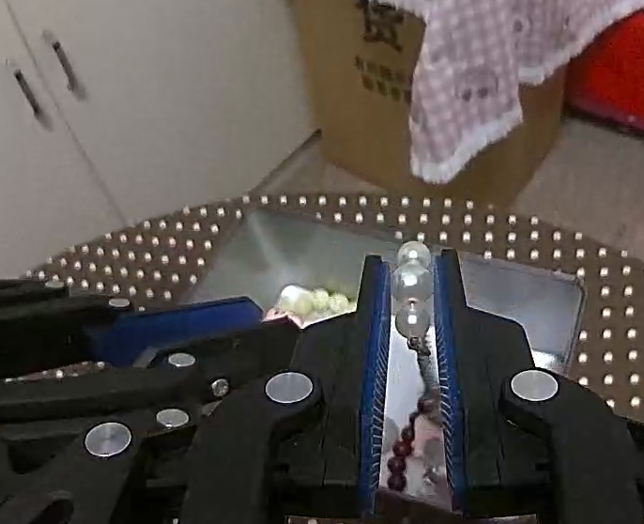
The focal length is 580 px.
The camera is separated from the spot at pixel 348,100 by 115 cm.
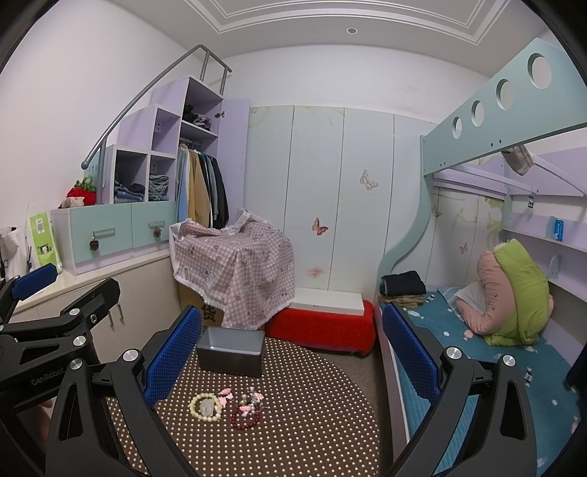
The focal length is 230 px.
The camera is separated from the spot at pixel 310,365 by 49 cm.
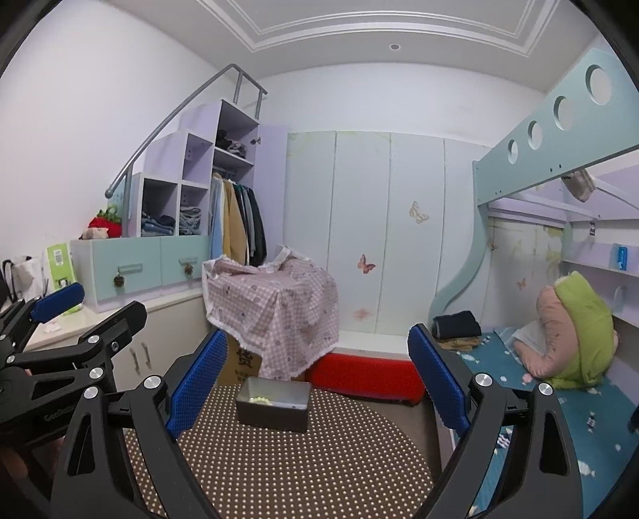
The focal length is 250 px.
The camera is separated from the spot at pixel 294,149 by 178 cm.
